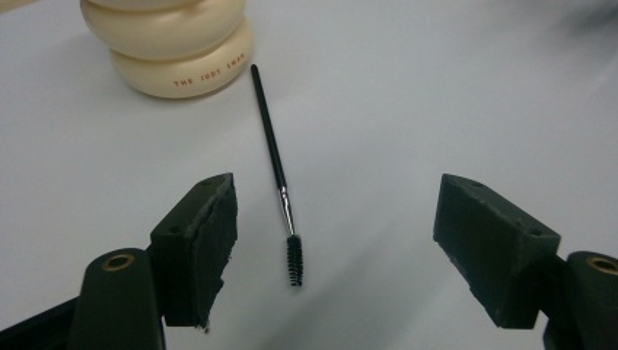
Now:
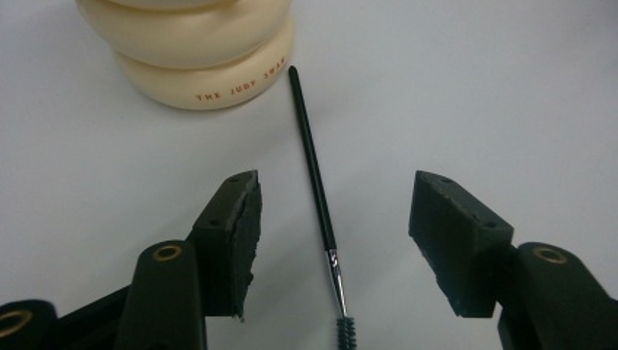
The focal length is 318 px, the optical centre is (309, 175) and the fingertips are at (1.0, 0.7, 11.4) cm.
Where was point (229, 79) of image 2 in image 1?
[198, 67]
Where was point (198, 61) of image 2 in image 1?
[172, 51]
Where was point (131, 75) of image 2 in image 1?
[122, 71]
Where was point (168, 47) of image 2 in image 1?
[147, 39]
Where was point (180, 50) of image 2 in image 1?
[156, 41]
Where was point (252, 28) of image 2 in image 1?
[213, 24]
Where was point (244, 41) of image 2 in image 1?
[206, 34]
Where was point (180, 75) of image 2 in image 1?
[159, 65]
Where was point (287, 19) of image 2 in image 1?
[245, 20]
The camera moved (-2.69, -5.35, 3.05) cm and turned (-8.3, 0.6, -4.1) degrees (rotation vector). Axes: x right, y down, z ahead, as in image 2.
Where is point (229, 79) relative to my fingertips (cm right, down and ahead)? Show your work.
In image 1: (198, 67)
Lens distortion: small
Without the rotation = (198, 67) rotated by (8.3, -0.6, 4.1) degrees = (197, 3)
Disparity in y = 3 - 79 = -76 px
Pixels from centre = 3 - 175 = -172 px
Depth = (focal length · move down - pixels from centre · move ahead) / disparity = (318 · (-5.35) - (-172) · 3.05) / (-76) = (-1701.3 - (-524.6)) / (-76) = -1176.7 / (-76) = 15.5 cm
Right of the camera = (x - centre x) · depth / focal length = (229 - 309) · 15.5 / 318 = -3.9 cm
Down from the camera = (y - centre y) · depth / focal length = (79 - 175) · 15.5 / 318 = -4.7 cm
From the fingertips = (right, down, depth) - fingertips = (-3.9, -4.7, 15.5) - (1.0, 0.7, 11.4) = (-4.9, -5.4, 4.1) cm
Would the fingertips close on that exact spot? no
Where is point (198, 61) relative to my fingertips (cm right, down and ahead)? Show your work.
In image 1: (172, 51)
Lens distortion: small
Without the rotation = (172, 51) rotated by (8.3, -0.6, 4.1) degrees = (169, -17)
Disparity in y = -17 - 61 = -78 px
Pixels from centre = -17 - 175 = -192 px
Depth = (focal length · move down - pixels from centre · move ahead) / disparity = (318 · (-5.35) - (-192) · 3.05) / (-78) = (-1701.3 - (-585.6)) / (-78) = -1115.7 / (-78) = 14.3 cm
Right of the camera = (x - centre x) · depth / focal length = (198 - 309) · 14.3 / 318 = -5.0 cm
Down from the camera = (y - centre y) · depth / focal length = (61 - 175) · 14.3 / 318 = -5.1 cm
From the fingertips = (right, down, depth) - fingertips = (-5.0, -5.1, 14.3) - (1.0, 0.7, 11.4) = (-6.0, -5.8, 2.9) cm
Would the fingertips close on that exact spot? no
